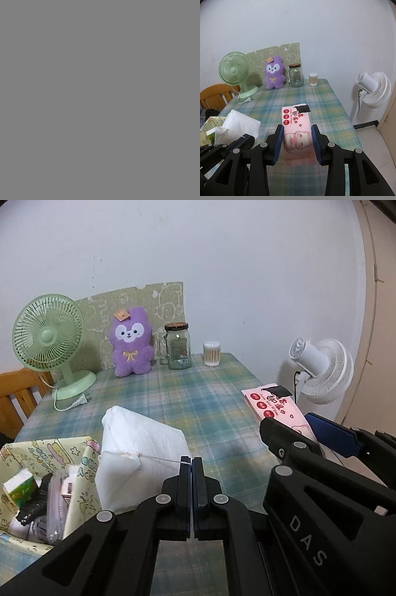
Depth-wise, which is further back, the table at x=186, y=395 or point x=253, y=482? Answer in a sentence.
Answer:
That would be the table at x=186, y=395.
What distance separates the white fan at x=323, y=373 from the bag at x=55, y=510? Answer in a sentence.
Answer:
That's roughly 844 mm.
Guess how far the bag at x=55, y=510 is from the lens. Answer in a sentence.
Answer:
The bag at x=55, y=510 sits about 146 mm away.
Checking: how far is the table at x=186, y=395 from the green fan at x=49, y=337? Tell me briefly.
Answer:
Roughly 389 mm.
